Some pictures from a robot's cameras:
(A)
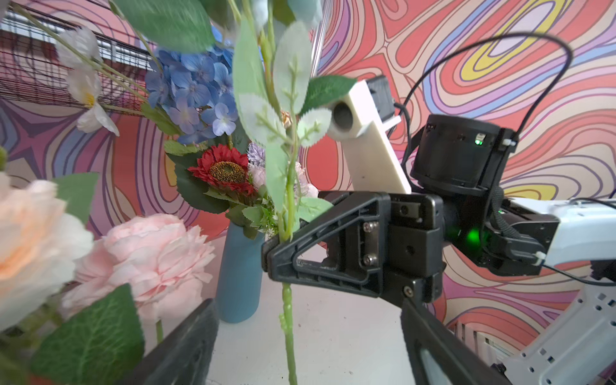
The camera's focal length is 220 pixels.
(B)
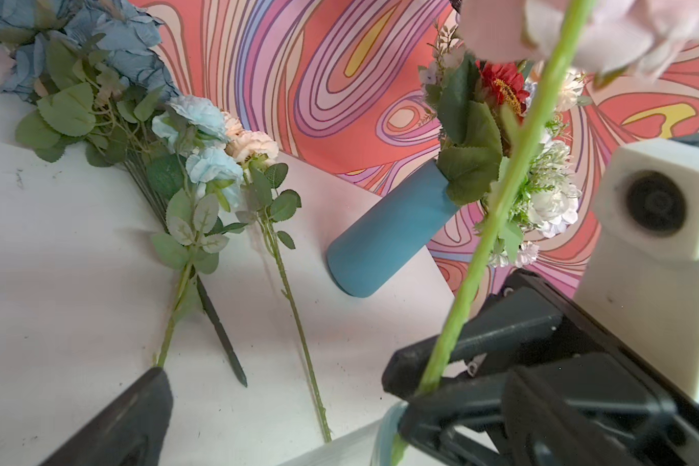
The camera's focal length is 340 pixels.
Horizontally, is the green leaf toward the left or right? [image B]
Left
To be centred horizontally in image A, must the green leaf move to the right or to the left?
Right
